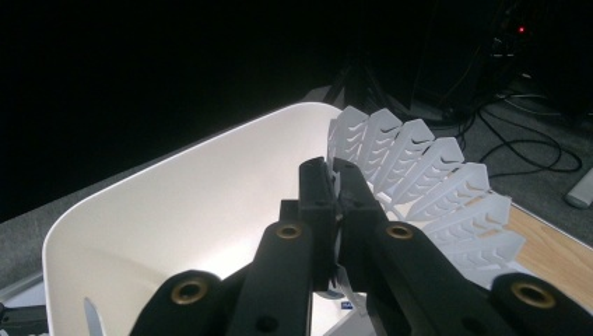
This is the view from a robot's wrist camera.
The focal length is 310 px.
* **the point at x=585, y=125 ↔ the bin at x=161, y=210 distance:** 1.91 m.
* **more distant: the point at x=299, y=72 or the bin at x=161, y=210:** The point at x=299, y=72.
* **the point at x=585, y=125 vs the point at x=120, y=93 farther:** The point at x=585, y=125.
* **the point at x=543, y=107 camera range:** 1.57 m.
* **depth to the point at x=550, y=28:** 1.41 m.
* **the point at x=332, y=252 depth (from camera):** 0.08 m.
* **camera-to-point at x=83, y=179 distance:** 1.13 m.
